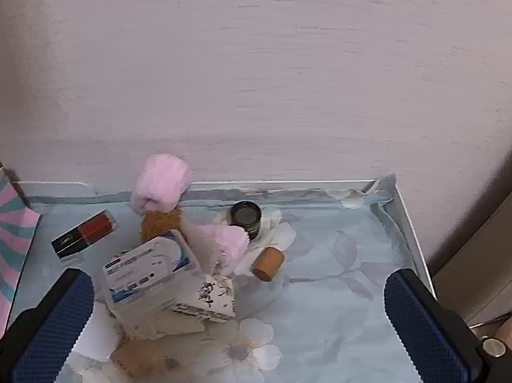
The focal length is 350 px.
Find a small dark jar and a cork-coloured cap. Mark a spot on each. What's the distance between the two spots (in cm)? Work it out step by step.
Small dark jar: at (245, 215), depth ≈ 40.1 cm
Cork-coloured cap: at (265, 263), depth ≈ 36.4 cm
Offset across the image ≈ 5.2 cm
Depth offset = 40.1 - 36.4 = 3.7 cm
Distance = sqrt(offset across the image^2 + depth offset^2) = sqrt(5.2^2 + 3.7^2) = 6.4 cm
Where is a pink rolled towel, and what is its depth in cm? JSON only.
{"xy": [162, 184], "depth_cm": 34.2}
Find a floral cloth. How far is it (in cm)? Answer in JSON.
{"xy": [322, 353], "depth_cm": 31.0}
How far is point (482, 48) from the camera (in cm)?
28.2
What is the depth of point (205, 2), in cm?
25.6
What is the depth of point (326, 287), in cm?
35.8
